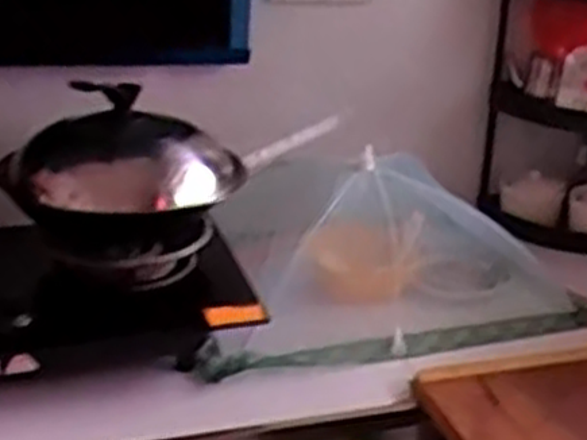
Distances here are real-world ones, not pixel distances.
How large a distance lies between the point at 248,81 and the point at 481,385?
0.668m

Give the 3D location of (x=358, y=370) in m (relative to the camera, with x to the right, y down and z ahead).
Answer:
(0.092, 0.214, 1.381)

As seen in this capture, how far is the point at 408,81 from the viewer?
6.250 ft

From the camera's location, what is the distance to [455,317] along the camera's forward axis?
1.466 meters

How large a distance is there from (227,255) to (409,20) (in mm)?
663

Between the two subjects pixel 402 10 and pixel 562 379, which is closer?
pixel 562 379

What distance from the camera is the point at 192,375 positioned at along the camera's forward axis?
133.5cm

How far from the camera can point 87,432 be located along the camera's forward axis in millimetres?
1322

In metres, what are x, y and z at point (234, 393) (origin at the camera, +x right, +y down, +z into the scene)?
(-0.081, 0.238, 1.341)

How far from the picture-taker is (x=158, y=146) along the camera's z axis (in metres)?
1.338

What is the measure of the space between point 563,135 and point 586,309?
0.414m

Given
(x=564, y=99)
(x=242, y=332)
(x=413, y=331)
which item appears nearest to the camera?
(x=242, y=332)

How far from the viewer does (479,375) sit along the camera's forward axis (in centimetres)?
129.6

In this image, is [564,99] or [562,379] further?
[564,99]

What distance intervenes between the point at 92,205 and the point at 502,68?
85.8cm

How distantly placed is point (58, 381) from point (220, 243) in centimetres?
29.3

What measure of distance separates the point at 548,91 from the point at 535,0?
0.165 meters

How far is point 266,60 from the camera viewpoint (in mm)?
1653

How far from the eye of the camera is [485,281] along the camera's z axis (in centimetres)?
163.1

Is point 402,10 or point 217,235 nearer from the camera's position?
point 217,235

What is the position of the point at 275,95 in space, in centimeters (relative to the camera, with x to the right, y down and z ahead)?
(-3.1, -22.2, 171.6)

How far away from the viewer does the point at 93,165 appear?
1309 millimetres

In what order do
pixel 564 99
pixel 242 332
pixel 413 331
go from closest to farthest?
pixel 242 332, pixel 413 331, pixel 564 99
